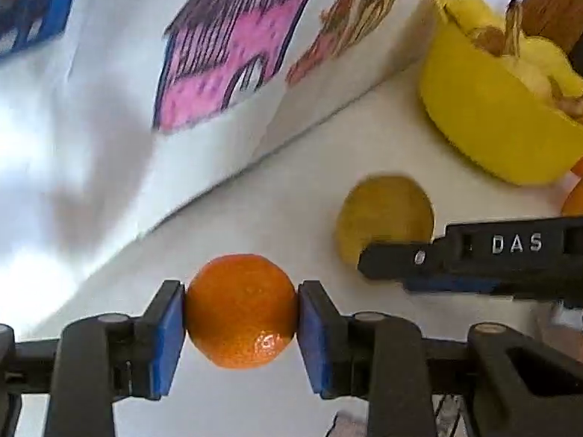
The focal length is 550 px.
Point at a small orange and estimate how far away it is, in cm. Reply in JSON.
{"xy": [242, 301], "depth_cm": 13.4}
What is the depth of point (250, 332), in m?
0.13
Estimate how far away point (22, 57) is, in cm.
11.5
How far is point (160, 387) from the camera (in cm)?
10.4
